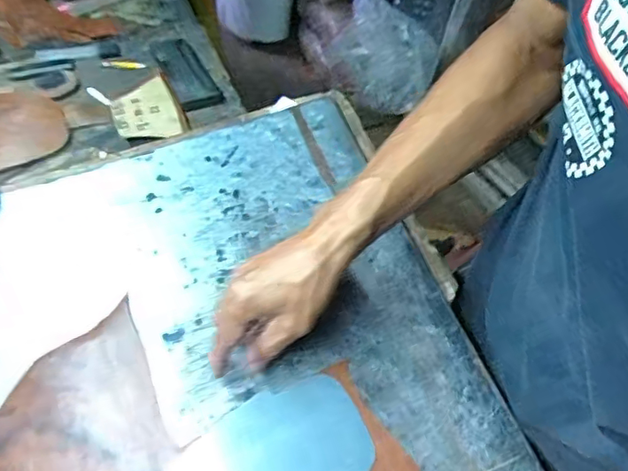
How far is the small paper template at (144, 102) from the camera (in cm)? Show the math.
Edge pixels: (117, 132), (176, 99)
True size ≈ 8.5 cm
Size in the image = √((176 − 117)² + (132 − 99)²) = 68 px
Focal length ≈ 520 px
Depth = focal length × true size ÷ size in the image = 520 × 8.5 ÷ 68 = 65.0 cm
